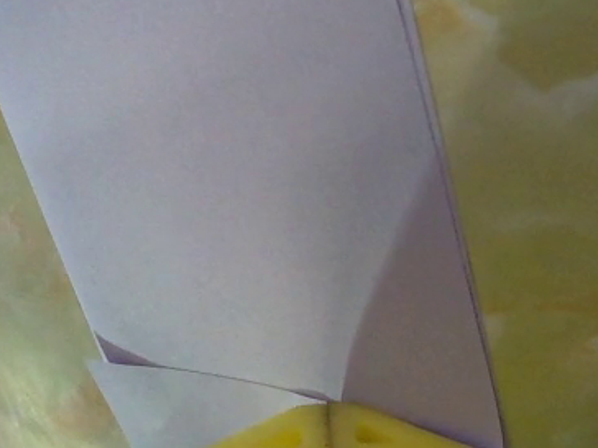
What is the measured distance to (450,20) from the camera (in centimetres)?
5.7

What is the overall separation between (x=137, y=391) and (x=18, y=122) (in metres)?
0.065

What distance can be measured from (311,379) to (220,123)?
40 millimetres

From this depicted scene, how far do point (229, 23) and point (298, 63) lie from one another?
0.043ft

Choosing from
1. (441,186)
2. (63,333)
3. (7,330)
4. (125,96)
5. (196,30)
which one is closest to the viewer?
(441,186)

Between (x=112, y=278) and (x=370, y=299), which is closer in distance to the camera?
(x=370, y=299)

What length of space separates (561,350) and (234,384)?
0.064m

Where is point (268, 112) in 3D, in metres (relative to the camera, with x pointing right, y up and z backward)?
(-0.004, 0.014, -0.082)

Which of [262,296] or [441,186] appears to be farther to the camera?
[262,296]

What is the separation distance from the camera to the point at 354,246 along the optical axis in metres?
0.080

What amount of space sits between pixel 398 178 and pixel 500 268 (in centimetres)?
1.4

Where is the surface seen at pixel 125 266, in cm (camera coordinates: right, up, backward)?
(-3.5, -0.8, -13.1)

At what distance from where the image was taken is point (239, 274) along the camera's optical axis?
0.103 m

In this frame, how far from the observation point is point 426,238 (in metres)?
0.071

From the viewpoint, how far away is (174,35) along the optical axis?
9.2 centimetres

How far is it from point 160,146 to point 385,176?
50 millimetres

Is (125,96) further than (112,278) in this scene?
No

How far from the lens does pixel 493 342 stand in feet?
0.228

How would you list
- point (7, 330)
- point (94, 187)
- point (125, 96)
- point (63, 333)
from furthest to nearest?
point (7, 330), point (63, 333), point (94, 187), point (125, 96)

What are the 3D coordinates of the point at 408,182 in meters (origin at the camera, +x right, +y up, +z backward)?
(0.012, 0.005, -0.069)

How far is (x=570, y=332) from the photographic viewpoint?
2.45 inches

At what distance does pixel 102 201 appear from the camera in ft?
0.422

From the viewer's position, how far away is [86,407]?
17.9 centimetres
